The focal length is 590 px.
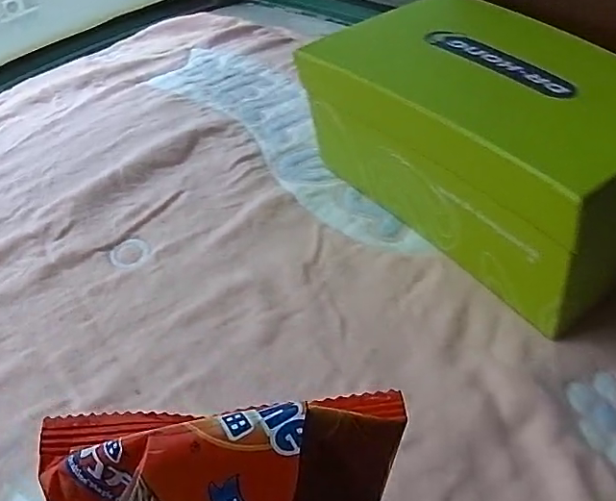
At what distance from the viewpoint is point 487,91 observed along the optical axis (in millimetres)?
282

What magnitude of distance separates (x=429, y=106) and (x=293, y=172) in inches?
5.69

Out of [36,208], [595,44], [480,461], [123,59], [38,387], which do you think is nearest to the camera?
[480,461]

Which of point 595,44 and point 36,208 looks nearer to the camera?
point 595,44

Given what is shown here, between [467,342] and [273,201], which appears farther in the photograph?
[273,201]

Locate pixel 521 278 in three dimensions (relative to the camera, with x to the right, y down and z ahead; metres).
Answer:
(0.103, 0.010, 0.274)

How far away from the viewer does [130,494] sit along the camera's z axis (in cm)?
8.9

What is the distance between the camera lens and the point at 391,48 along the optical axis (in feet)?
1.092

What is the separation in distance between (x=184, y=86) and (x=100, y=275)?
0.273 metres

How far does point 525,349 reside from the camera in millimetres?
269

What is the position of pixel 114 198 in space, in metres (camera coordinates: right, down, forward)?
(-0.133, -0.039, 0.399)

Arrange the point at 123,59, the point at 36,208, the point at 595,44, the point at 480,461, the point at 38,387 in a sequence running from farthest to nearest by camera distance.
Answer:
the point at 123,59, the point at 36,208, the point at 595,44, the point at 38,387, the point at 480,461

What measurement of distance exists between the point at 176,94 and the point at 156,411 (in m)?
0.357

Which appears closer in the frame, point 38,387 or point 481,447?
point 481,447

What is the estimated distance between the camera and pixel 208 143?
44.5cm

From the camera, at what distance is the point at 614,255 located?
262 millimetres

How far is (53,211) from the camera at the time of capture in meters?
0.394

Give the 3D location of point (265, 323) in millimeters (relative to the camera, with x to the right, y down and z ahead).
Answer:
(-21, 36, 294)

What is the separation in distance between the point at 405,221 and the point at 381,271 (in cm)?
4.7

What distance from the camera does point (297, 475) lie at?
3.70 inches

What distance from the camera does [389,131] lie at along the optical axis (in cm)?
31.2

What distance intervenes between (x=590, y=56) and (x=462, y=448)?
0.751 ft

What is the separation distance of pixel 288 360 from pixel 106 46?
1.912ft
